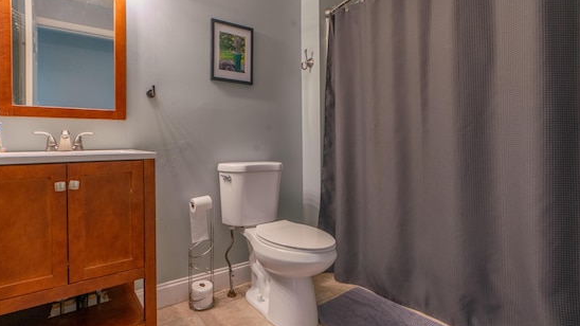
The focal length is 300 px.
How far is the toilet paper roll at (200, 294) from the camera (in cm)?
162.6
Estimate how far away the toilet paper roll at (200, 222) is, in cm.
165.8
